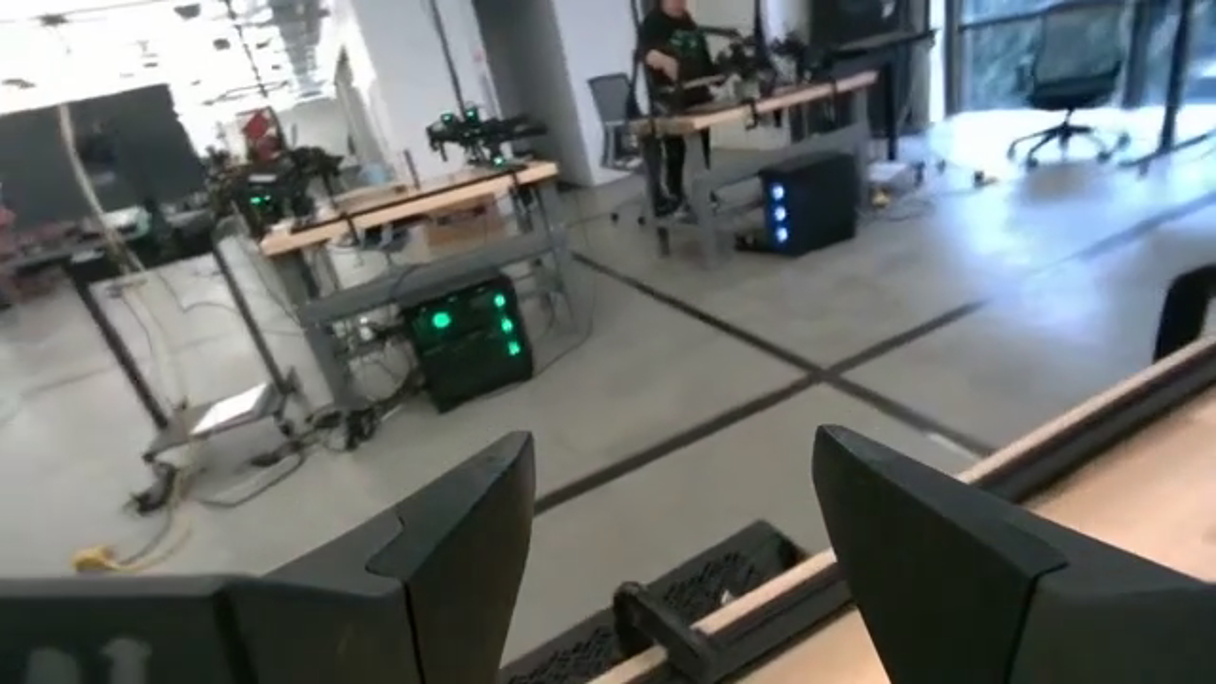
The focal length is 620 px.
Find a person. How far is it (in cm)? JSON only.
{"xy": [669, 69], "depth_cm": 338.3}
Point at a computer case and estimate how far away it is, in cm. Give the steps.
Location: (466, 341)
Edge pixels: (416, 355), (521, 322)
Span in the image = sqrt((521 - 416)^2 + (355 - 322)^2) = 110 px
Actual span: about 45.8 cm
Distance from the camera = focal length * actual span / span in the image = 620 * 45.8 / 110 = 258.1 cm
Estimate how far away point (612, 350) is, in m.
2.818
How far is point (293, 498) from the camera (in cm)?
224.2
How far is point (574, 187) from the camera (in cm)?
603.3
